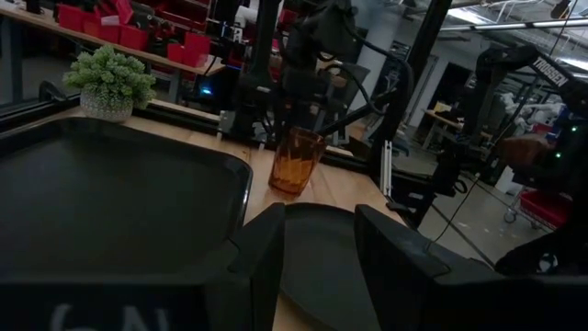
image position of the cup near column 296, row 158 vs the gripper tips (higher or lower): higher
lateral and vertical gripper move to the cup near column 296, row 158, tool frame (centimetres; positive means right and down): (-1.2, 10.4)
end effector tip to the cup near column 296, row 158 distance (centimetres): 40.5
